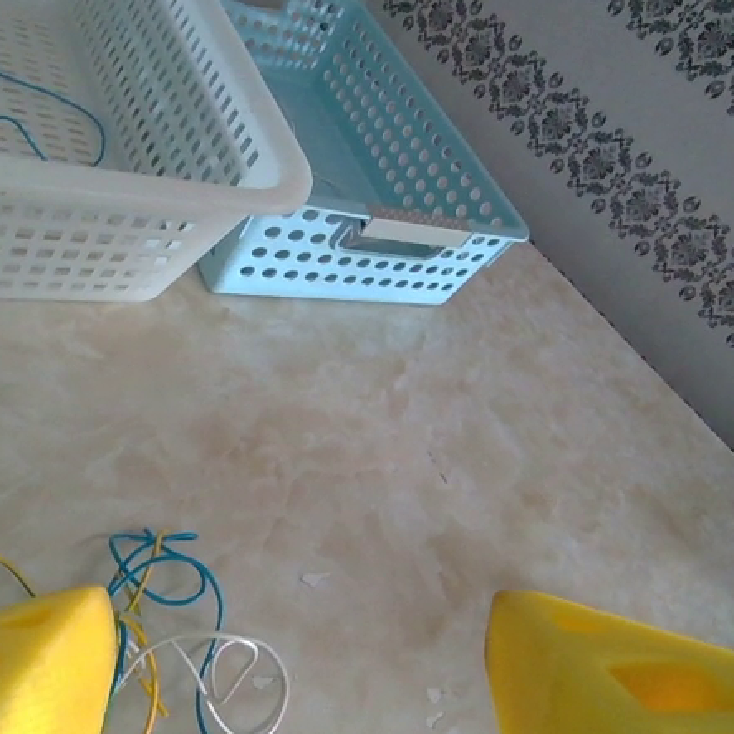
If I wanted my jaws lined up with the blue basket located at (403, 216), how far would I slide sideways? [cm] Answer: 5.5 cm to the right
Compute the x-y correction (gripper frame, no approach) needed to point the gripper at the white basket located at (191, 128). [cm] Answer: 5.8 cm to the left; 4.2 cm up
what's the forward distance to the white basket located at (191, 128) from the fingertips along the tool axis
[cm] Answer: about 29.4 cm
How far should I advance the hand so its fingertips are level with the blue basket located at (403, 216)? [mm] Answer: about 285 mm
